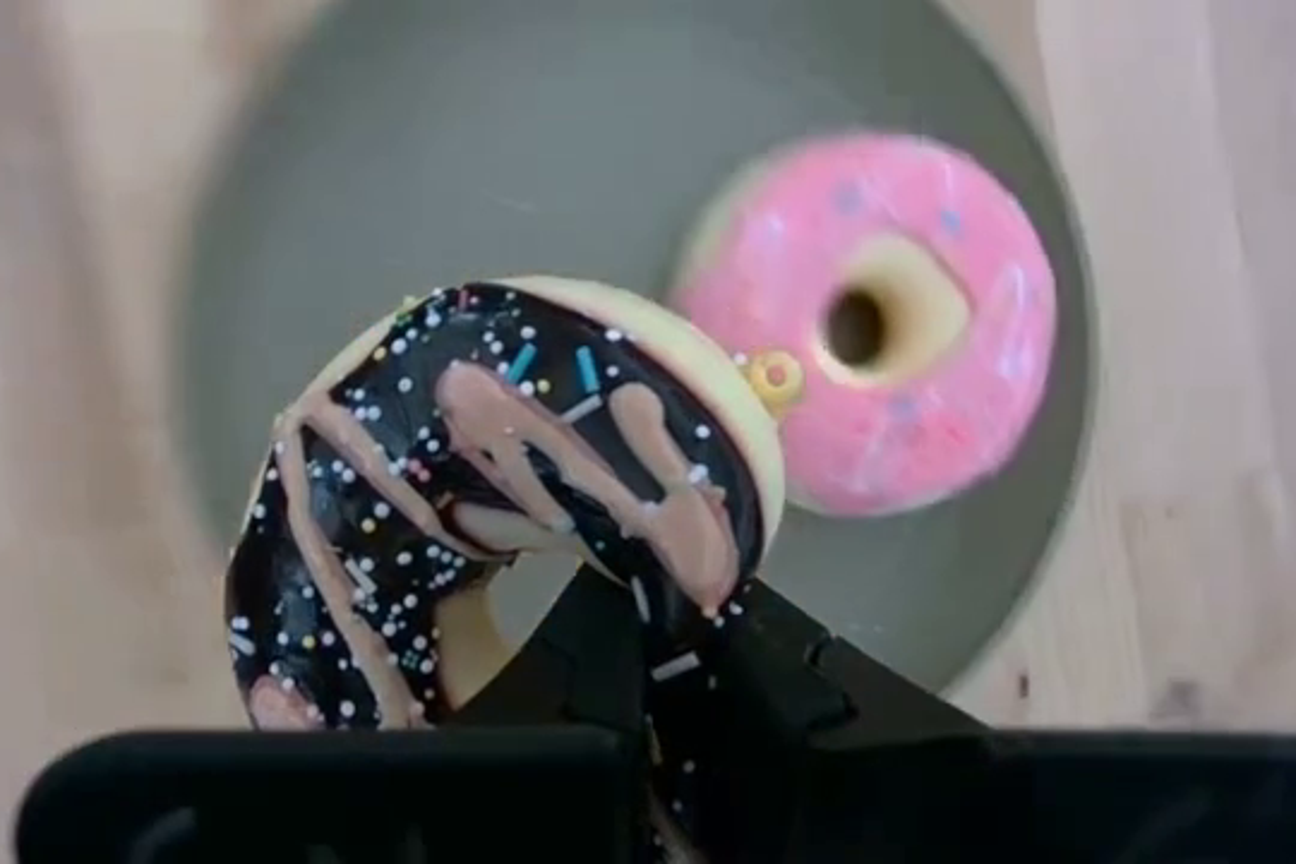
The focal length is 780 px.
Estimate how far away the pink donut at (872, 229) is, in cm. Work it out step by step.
True span ≈ 7.9 cm
Edges: (786, 153), (980, 476)
Span in the image = √((980 − 786)² + (476 − 153)²) = 377 px
Depth = focal length × true span ÷ span in the image = 780 × 7.9 ÷ 377 = 16.3 cm
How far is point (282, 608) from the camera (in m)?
0.10
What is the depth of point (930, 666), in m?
0.18
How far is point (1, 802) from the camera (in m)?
0.18
